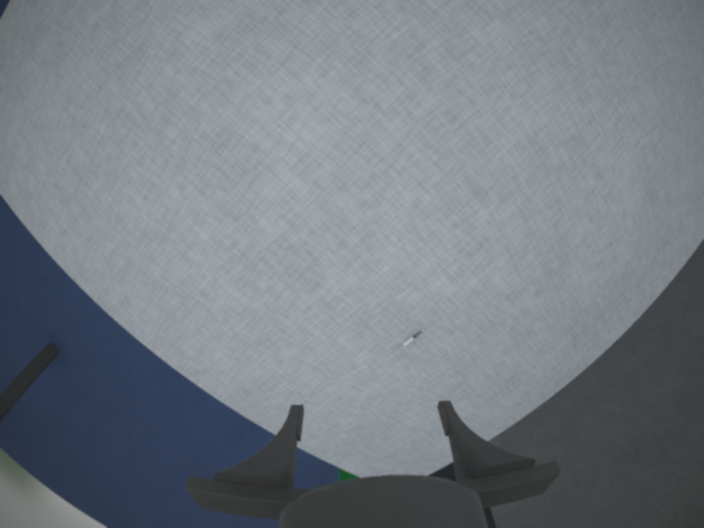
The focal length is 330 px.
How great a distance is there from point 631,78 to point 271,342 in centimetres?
35.9

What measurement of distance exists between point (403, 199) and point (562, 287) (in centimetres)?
15.7

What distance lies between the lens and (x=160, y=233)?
0.209 metres

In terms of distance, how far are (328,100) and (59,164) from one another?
8.65 inches

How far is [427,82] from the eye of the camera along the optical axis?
6.92 inches

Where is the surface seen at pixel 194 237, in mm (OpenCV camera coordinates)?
(-110, -19, 211)

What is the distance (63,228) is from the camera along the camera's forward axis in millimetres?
203

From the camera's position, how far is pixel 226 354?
252 mm

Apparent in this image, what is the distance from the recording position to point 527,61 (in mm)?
167

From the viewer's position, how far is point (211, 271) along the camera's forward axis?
222mm

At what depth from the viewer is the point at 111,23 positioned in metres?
0.145

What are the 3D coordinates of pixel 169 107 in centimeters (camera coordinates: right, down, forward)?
(-11.8, -10.2, 17.5)

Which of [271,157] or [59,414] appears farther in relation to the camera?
[59,414]

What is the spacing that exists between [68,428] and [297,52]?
236.3cm

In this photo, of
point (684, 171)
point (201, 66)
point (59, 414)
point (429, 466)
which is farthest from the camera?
point (59, 414)

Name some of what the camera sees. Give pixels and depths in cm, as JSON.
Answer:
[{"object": "bolt", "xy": [413, 337], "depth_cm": 24.4}]

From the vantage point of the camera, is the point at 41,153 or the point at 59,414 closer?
the point at 41,153

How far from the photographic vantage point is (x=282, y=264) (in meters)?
0.221
